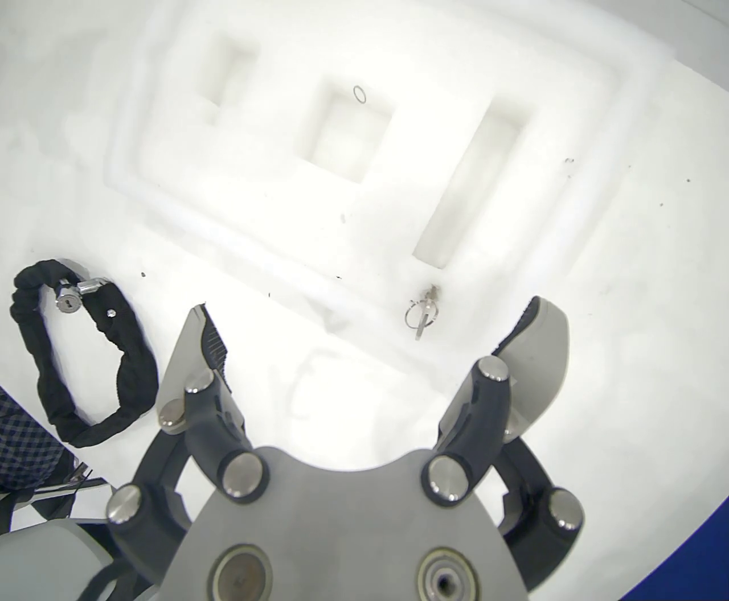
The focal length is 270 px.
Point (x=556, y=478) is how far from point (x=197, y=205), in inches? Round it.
Approximately 14 in
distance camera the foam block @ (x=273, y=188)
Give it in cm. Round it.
Approximately 18 cm
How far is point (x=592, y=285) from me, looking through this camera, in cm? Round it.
Approximately 17 cm
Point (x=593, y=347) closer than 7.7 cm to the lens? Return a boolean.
False
